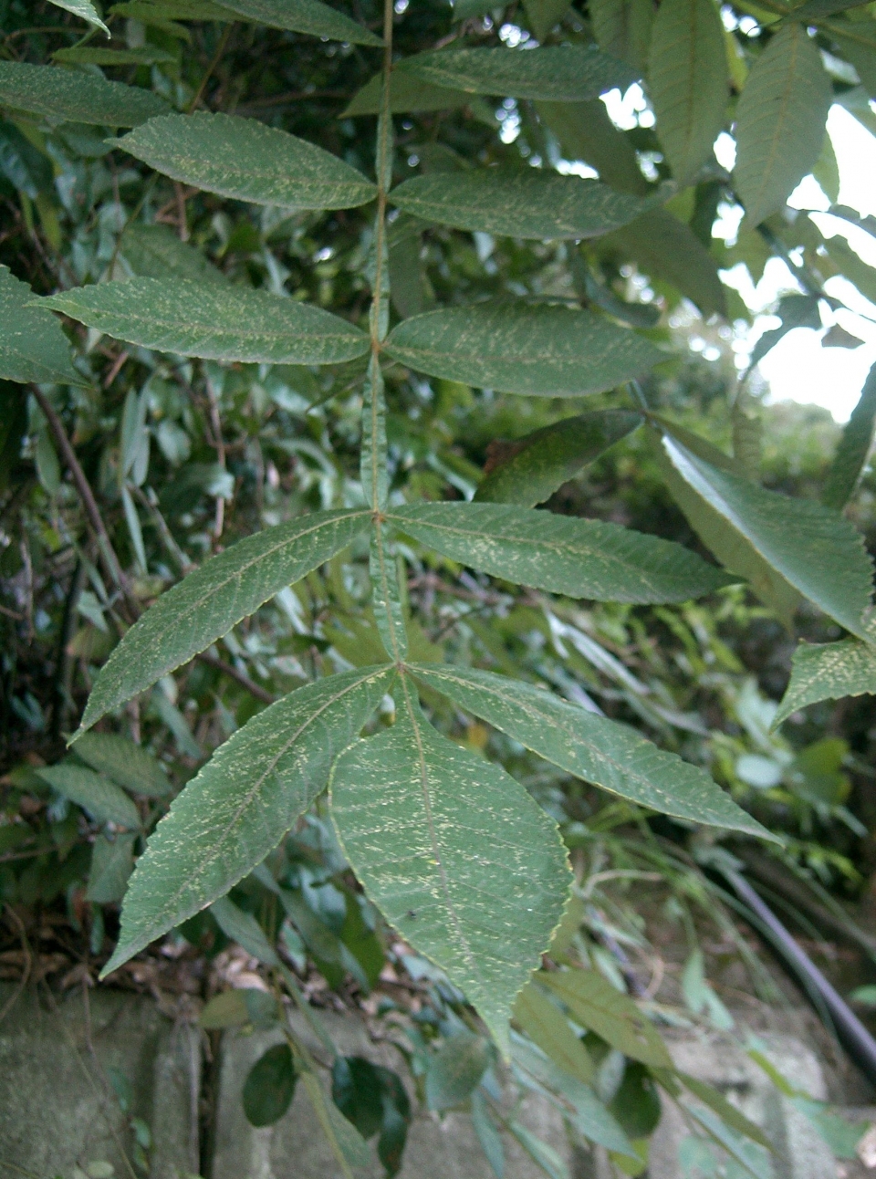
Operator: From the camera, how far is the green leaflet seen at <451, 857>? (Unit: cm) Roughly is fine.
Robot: around 31 cm
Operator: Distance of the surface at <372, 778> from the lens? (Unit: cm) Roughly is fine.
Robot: around 33 cm
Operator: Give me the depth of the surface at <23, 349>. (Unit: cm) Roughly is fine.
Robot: around 39 cm
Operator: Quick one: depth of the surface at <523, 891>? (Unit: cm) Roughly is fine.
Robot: around 31 cm
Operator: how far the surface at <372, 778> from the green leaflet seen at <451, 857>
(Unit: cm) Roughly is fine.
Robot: around 3 cm
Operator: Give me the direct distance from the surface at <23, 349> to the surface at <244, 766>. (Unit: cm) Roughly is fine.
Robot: around 15 cm
